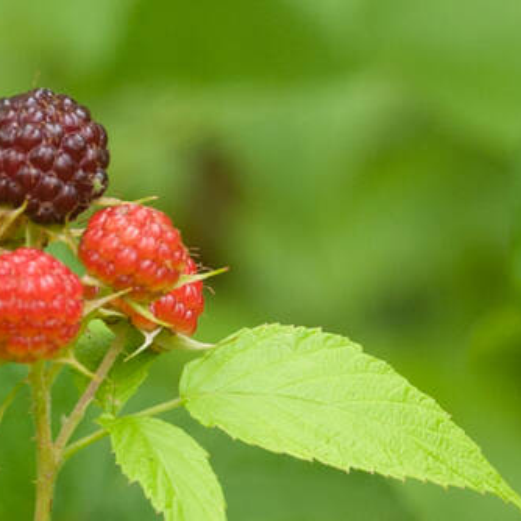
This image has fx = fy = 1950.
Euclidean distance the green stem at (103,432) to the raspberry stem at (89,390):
4 mm.
